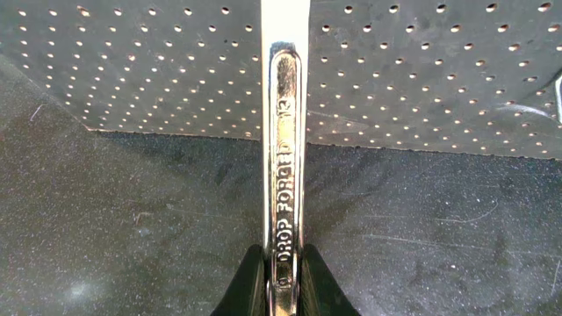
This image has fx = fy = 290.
Relative to the camera, is the spot at (43, 176) farther off than the spot at (475, 294)?
Answer:
yep
Give the depth of the spot at (35, 93) relative to the camera. Answer in mm.
Answer:
about 398 mm
I'd like to know which is nearer the camera: the spot at (257, 39) or the spot at (53, 243).
Answer:
the spot at (257, 39)
Any idea how far the spot at (53, 243) is from the spot at (257, 39), in mm?
Answer:
about 306 mm
